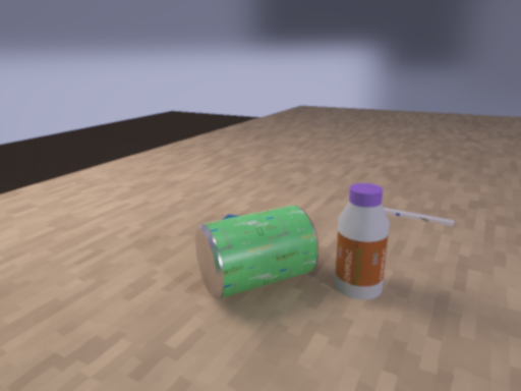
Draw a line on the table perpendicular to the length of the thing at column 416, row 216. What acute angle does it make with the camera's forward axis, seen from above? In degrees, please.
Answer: 32°
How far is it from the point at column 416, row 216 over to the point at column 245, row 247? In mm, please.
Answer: 302 mm
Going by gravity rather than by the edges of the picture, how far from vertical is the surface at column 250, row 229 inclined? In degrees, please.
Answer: 64°
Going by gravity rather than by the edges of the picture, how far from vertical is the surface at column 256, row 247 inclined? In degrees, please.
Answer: 33°
